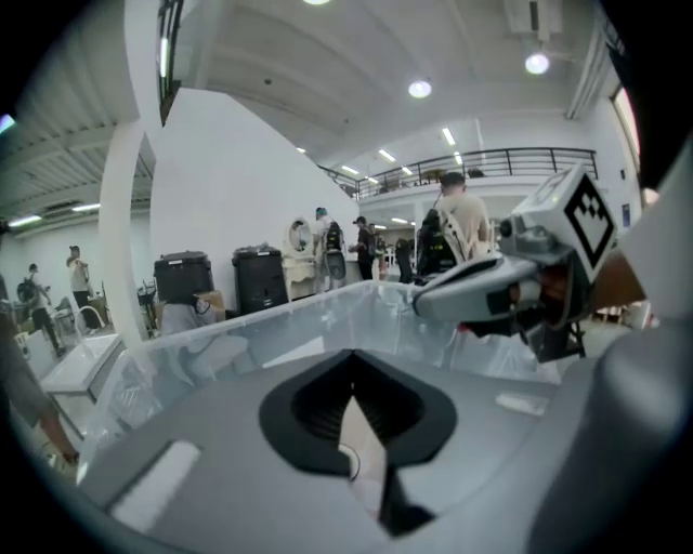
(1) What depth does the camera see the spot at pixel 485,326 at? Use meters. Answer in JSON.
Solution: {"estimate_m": 0.134}
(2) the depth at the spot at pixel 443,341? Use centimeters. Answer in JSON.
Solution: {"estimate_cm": 38.4}
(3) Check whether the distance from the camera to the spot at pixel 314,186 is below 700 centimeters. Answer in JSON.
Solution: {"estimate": true}
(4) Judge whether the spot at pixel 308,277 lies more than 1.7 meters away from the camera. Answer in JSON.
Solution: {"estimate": true}
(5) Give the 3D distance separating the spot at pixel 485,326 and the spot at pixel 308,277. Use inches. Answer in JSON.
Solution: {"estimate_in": 102.4}
